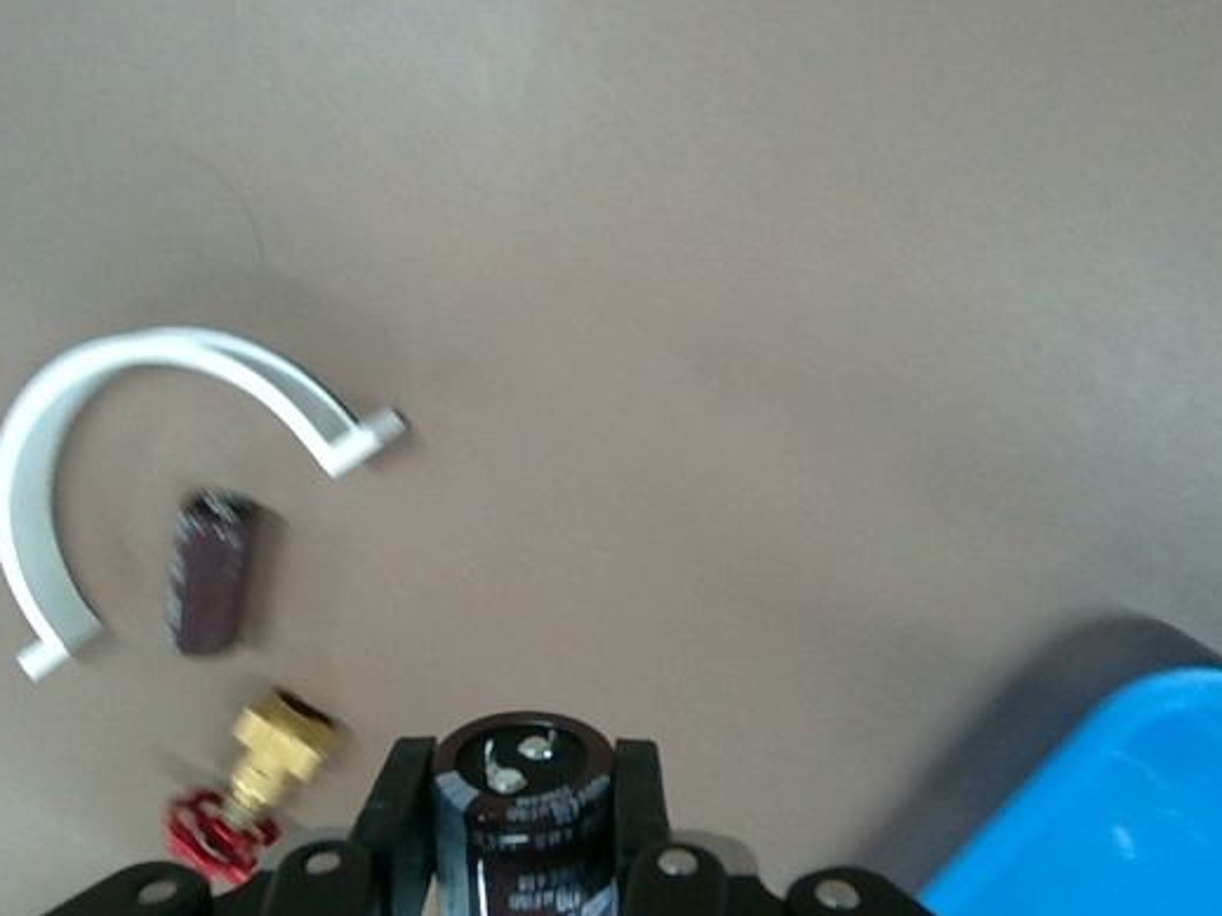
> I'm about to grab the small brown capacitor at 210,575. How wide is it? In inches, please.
around 1.2 inches
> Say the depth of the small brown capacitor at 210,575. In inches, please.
around 13.9 inches
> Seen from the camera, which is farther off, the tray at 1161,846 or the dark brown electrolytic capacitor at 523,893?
the tray
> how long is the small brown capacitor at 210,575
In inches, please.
around 2.6 inches
